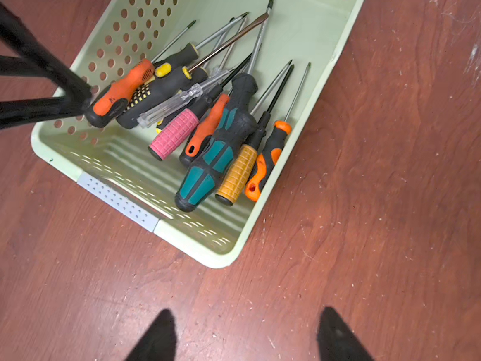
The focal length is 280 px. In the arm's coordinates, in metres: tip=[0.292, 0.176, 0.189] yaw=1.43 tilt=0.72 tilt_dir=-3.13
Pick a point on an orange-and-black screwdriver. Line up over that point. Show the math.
Orange-and-black screwdriver: at (119, 93)
Where the gripper would land: (278, 273)
Offset right in the picture ≈ -0.158 m
Offset up in the picture ≈ 0.164 m
Picture right, in the arm's axes = (cos(yaw), sin(yaw)) = (cos(1.43), sin(1.43)) = (0.140, 0.990)
Picture up, in the arm's axes = (-sin(yaw), cos(yaw)) = (-0.990, 0.140)
Move = offset right × picture right + offset up × picture up = -0.158 × (0.140, 0.990) + 0.164 × (-0.990, 0.140) = (-0.184, -0.133) m
New position = tip + move = (0.292, 0.176) + (-0.184, -0.133) = (0.108, 0.043) m
Distance to move = √((-0.184)² + (-0.133)²) = 0.227 m
Lined up to begin with (within 0.02 m)? 0.227 ≥ 0.02, so no
